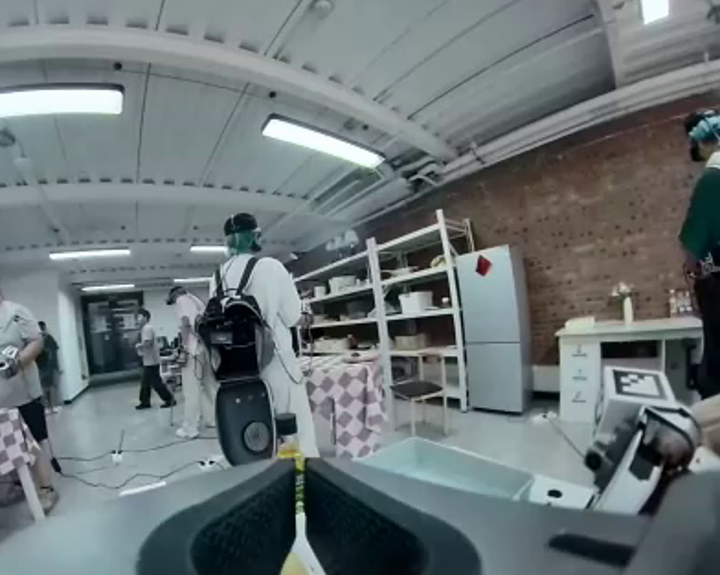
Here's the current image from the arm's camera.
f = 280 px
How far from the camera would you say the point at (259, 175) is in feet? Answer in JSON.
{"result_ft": 10.6}
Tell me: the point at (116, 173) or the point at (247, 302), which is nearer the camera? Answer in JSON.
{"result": "point at (247, 302)"}
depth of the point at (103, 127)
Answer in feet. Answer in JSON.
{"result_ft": 5.2}
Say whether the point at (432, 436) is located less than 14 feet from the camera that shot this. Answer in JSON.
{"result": true}
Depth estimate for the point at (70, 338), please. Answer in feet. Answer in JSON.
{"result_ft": 11.6}
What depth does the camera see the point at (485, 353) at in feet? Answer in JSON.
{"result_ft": 8.6}
